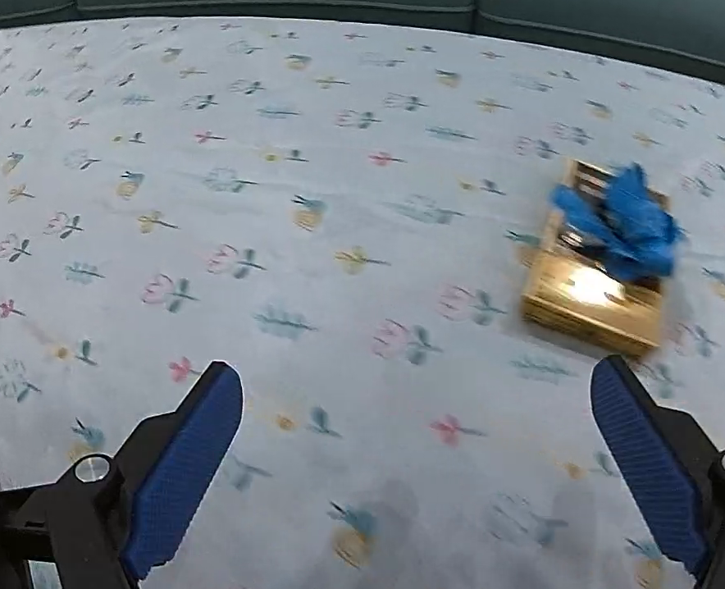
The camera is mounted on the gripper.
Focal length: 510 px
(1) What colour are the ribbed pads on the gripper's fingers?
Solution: The ribbed pads are dark blue.
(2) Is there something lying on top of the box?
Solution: Yes, a crumpled item is resting on the box.
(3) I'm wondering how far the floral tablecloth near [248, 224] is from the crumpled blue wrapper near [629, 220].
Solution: It's about 161 millimeters.
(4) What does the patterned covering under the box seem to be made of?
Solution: Fabric, or something like it
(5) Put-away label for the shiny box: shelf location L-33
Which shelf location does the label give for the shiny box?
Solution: L-33
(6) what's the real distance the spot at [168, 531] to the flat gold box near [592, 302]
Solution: Somewhere around 160 millimeters.
